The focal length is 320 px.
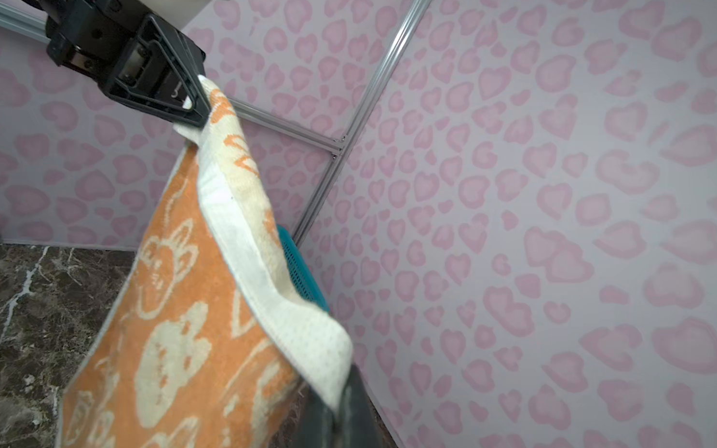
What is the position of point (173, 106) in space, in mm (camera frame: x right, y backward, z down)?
(-135, -220, -80)

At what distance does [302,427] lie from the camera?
0.073m

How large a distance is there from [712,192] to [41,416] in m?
1.004

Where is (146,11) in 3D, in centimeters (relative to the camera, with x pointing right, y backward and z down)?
(-15.0, -20.9, -14.1)

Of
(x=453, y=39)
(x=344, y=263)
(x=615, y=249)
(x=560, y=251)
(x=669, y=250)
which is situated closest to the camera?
(x=669, y=250)

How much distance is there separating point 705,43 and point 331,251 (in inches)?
33.72

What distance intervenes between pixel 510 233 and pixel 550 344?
0.638ft

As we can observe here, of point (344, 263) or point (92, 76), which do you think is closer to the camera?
point (92, 76)

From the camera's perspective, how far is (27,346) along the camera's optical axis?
0.488 metres

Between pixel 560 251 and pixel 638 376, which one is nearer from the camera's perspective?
pixel 638 376

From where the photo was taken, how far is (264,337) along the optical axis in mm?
105

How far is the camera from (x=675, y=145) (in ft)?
1.769

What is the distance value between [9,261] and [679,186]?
115.0 centimetres

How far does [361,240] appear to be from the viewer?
934 millimetres

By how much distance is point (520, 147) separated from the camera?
2.253 feet

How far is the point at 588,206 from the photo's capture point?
1.982 ft

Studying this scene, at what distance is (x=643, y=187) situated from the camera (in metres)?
0.559

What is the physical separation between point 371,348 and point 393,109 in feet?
2.000

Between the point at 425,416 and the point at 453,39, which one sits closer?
the point at 425,416

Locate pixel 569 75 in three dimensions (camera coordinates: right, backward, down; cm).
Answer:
(40.3, -64.1, -26.9)

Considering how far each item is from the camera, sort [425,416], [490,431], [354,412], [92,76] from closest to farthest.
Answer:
1. [354,412]
2. [92,76]
3. [490,431]
4. [425,416]

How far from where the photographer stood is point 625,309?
561mm

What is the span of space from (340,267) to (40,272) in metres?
0.677
